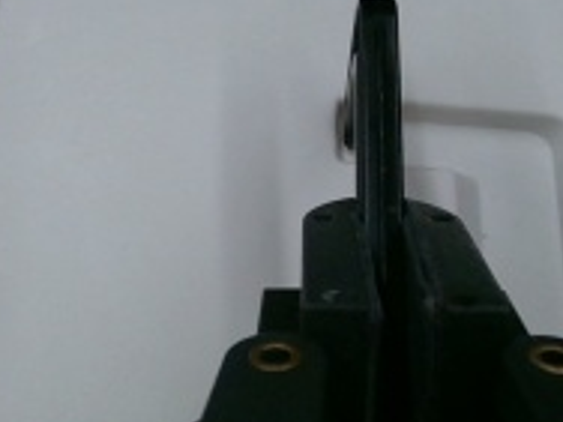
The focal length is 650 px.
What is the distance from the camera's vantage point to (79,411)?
117 mm

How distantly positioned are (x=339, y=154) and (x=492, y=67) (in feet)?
0.157

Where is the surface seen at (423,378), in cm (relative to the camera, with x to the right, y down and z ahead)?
(1.7, 2.0, 7.7)

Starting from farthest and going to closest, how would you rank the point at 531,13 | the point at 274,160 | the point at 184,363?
the point at 531,13 > the point at 274,160 > the point at 184,363

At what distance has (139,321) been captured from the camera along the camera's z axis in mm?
127

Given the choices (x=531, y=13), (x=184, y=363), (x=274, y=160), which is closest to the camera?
(x=184, y=363)

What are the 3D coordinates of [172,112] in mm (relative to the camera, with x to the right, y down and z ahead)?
(-25, -23, 151)

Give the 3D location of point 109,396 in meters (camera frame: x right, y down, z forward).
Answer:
(-0.031, 0.033, 0.119)

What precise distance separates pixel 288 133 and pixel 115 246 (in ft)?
0.159

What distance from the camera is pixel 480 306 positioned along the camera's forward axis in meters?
0.073

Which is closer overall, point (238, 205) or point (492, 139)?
point (238, 205)

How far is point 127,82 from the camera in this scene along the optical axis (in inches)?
6.02

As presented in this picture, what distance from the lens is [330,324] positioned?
0.248 ft

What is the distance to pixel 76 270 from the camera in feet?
0.427

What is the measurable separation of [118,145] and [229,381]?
8.9 centimetres

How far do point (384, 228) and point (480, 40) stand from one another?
9.3 centimetres

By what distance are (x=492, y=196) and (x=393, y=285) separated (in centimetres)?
7.8

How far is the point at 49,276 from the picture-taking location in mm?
129

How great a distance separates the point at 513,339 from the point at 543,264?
91mm

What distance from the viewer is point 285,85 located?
0.160 metres

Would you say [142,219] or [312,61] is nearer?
[142,219]

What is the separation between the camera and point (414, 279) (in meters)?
0.084

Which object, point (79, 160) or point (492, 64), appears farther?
point (492, 64)
